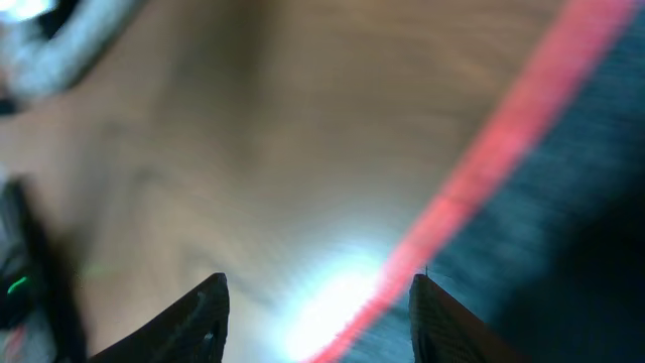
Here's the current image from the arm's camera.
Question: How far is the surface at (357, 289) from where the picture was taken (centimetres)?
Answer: 19.1 cm or so.

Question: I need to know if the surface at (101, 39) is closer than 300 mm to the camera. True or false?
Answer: False

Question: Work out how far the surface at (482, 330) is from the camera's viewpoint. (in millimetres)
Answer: Close to 64 mm.

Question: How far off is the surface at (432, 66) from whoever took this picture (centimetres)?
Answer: Approximately 18.8 cm.

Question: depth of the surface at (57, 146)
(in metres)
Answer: Maybe 0.410 m.

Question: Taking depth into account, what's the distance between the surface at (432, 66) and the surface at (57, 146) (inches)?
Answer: Approximately 17.9 in.

